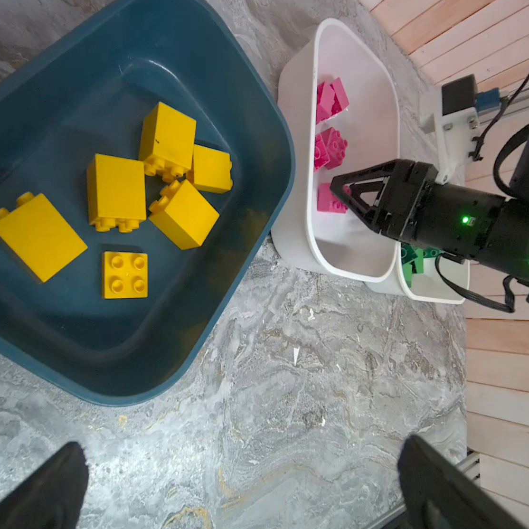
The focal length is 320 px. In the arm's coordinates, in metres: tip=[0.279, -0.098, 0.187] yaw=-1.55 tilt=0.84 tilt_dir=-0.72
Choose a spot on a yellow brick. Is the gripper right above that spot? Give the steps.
Yellow brick: at (34, 231)
Where the gripper would land: (116, 387)
Gap right in the image ≈ -0.043 m
Gap up in the image ≈ 0.084 m
Image right, in the arm's axes = (cos(yaw), sin(yaw)) = (cos(-1.55), sin(-1.55)) = (0.021, -1.000)
Image up, in the arm's axes = (-sin(yaw), cos(yaw)) = (1.000, 0.021)
Move = gap right × image right + gap up × image up = -0.043 × (0.021, -1.000) + 0.084 × (1.000, 0.021) = (0.083, 0.045) m
Target = tip + move = (0.279, -0.098) + (0.083, 0.045) = (0.362, -0.053) m
Distance to move = √(0.083² + 0.045²) = 0.094 m
Lined up (within 0.02 m)? 0.094 ≥ 0.02, so no
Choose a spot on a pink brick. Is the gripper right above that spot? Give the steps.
Pink brick: at (328, 92)
Where the gripper would land: (116, 387)
Gap right in the image ≈ 0.227 m
Gap up in the image ≈ 0.273 m
Image right, in the arm's axes = (cos(yaw), sin(yaw)) = (cos(-1.55), sin(-1.55)) = (0.021, -1.000)
Image up, in the arm's axes = (-sin(yaw), cos(yaw)) = (1.000, 0.021)
Move = gap right × image right + gap up × image up = 0.227 × (0.021, -1.000) + 0.273 × (1.000, 0.021) = (0.278, -0.221) m
Target = tip + move = (0.279, -0.098) + (0.278, -0.221) = (0.557, -0.319) m
Distance to move = √(0.278² + (-0.221)²) = 0.355 m
Lined up (within 0.02 m)? 0.355 ≥ 0.02, so no
